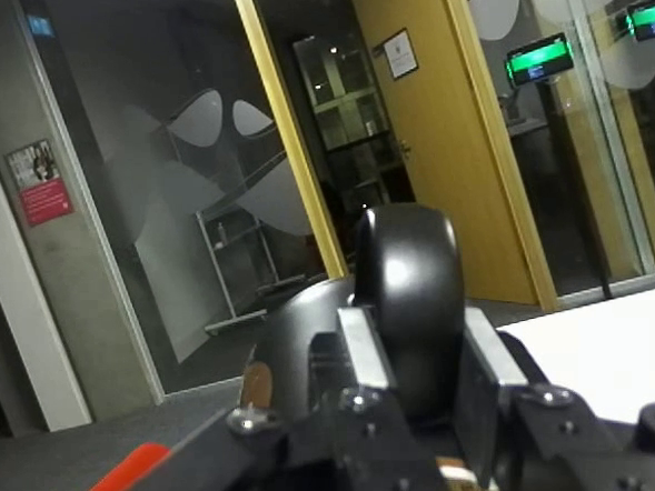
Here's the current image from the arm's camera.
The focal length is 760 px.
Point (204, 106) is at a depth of 3.99 m.
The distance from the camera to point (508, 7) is 3.81 m.
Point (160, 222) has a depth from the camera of 4.89 m.
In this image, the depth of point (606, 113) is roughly 3.78 m.
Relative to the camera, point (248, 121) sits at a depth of 4.00 m.
